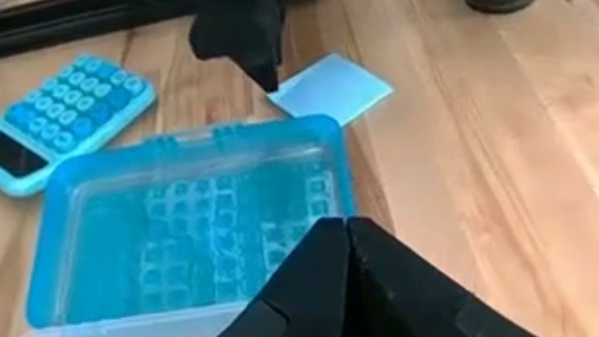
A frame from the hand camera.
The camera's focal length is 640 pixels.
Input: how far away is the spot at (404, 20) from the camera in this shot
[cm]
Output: It's about 58.0 centimeters away.
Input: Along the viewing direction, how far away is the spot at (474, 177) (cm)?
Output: It's 44.2 centimeters away.
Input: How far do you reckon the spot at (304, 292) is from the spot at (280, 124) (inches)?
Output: Roughly 15.7 inches in a straight line.
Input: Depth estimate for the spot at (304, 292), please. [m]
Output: The camera is 0.076 meters from the spot at (304, 292).
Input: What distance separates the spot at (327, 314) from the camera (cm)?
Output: 7.0 centimeters from the camera.
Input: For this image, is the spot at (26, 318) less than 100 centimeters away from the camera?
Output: yes
